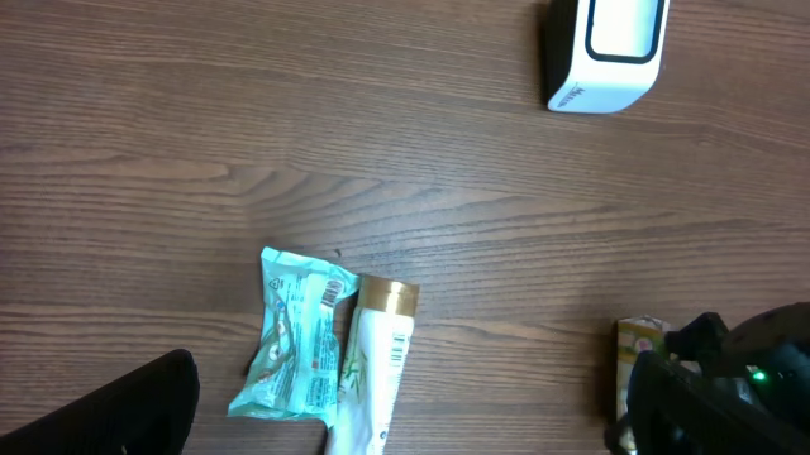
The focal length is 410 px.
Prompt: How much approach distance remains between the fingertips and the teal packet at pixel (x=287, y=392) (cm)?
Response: 14.8cm.

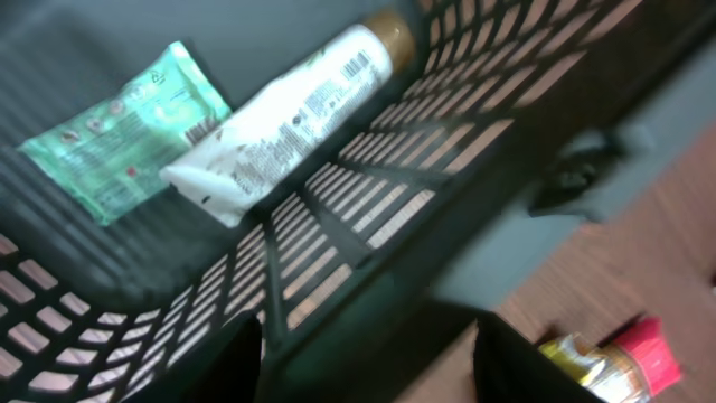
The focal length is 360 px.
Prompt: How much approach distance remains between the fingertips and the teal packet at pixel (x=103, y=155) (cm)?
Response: 17.7cm.

